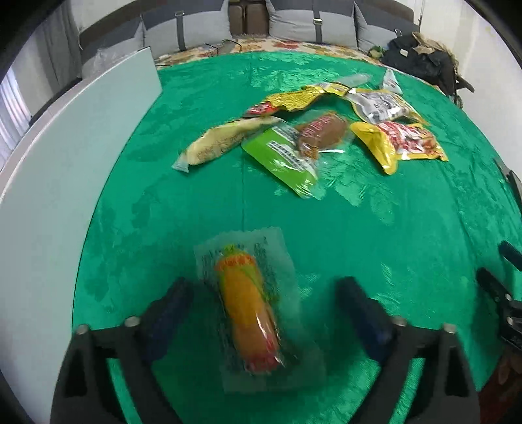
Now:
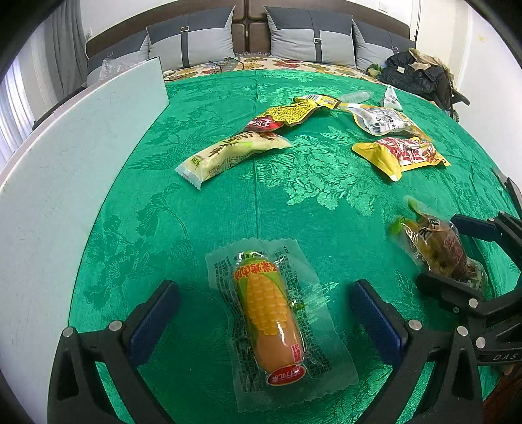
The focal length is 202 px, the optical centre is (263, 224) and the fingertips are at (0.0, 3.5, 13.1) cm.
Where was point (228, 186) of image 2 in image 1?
[217, 176]
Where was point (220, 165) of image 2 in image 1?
[211, 154]
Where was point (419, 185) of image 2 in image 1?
[415, 174]
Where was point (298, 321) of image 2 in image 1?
[273, 313]
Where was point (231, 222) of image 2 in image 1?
[218, 214]
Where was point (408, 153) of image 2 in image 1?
[408, 142]
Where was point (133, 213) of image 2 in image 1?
[127, 206]
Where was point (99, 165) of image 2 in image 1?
[94, 160]
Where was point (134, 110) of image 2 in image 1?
[126, 101]
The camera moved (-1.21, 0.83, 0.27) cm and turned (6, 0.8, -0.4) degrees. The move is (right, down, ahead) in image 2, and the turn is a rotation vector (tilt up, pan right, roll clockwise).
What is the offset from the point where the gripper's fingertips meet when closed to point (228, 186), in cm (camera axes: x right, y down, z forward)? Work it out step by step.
Match in image 1: (217, 176)
Lens distortion: too large to triangulate
Depth by eye ≈ 16.0 cm
Right of the camera = (x - centre x) · depth / focal length = (228 - 263) · 16.0 / 202 = -2.8 cm
Down from the camera = (y - centre y) · depth / focal length = (186 - 224) · 16.0 / 202 = -3.0 cm
From the fingertips = (right, down, depth) - fingertips = (-2.8, -3.0, 16.0) - (0.0, 3.5, 13.1) = (-2.8, -6.5, 2.9) cm
Between the fingers? no
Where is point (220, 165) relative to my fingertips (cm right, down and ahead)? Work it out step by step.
Match in image 1: (211, 154)
Lens distortion: too large to triangulate
Depth by eye ≈ 16.0 cm
Right of the camera ≈ -3.6 cm
Down from the camera ≈ -4.8 cm
From the fingertips = (right, down, depth) - fingertips = (-3.6, -4.8, 16.0) - (0.0, 3.5, 13.1) = (-3.6, -8.3, 2.9) cm
Between the fingers? no
